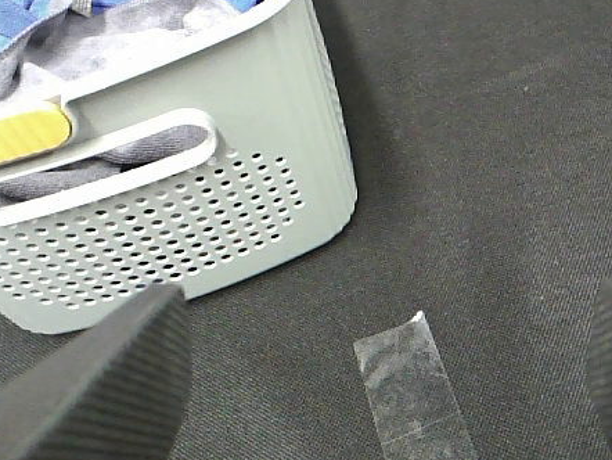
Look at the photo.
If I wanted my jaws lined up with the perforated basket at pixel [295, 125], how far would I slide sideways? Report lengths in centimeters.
4.6 centimeters to the left
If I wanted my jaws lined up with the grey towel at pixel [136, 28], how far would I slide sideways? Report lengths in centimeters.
18.0 centimeters to the left
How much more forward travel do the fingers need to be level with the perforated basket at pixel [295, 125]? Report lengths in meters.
0.240 meters
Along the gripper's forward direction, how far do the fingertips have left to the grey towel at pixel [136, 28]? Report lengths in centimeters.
40.5 centimeters
